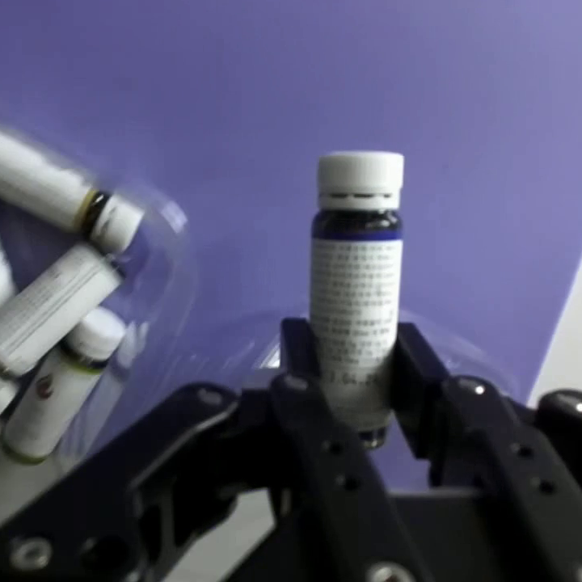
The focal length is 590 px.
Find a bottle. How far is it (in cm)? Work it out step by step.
Location: (355, 282)
Endpoints: (309, 297), (399, 301)
Span in pixels = √((399 − 309)² + (301 − 297)²) = 90 px
Physical span ≈ 2.3 cm
Depth = focal length × physical span / span in pixels = 590 × 2.3 / 90 = 15.1 cm
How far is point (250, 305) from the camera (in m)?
0.263
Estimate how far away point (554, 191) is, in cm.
24.8
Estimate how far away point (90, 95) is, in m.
0.231
